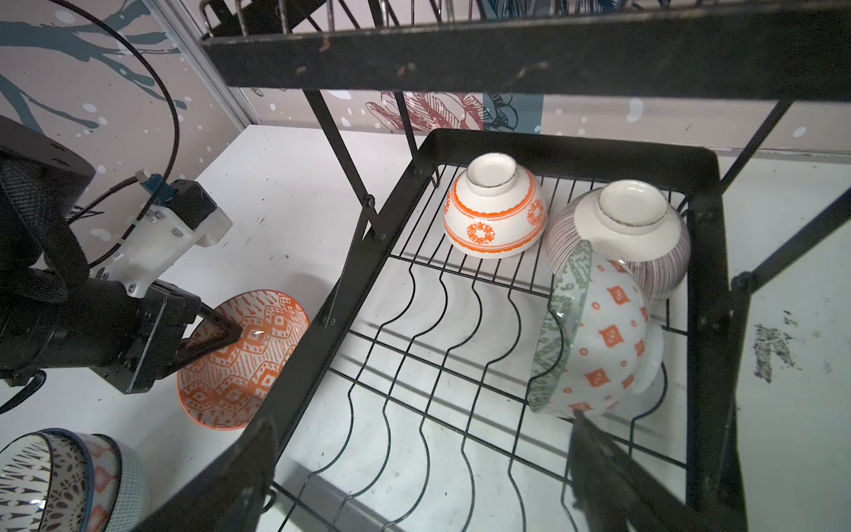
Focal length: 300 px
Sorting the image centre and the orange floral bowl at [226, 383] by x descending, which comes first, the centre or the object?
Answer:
the centre
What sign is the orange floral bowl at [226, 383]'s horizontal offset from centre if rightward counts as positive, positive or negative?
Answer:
negative
